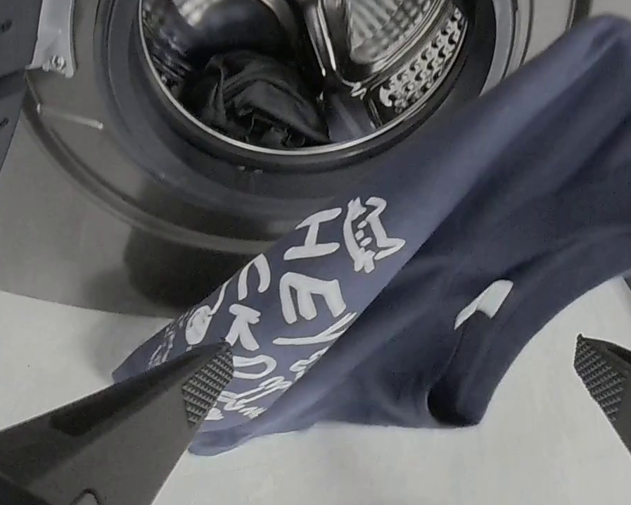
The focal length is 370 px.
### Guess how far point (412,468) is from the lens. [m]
It's 0.629 meters away.

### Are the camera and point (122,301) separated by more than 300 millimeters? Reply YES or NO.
YES.

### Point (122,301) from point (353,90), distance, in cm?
Roughly 47.9 centimeters.

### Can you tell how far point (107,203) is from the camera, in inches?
That's 12.8 inches.

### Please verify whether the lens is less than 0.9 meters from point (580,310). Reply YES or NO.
NO.

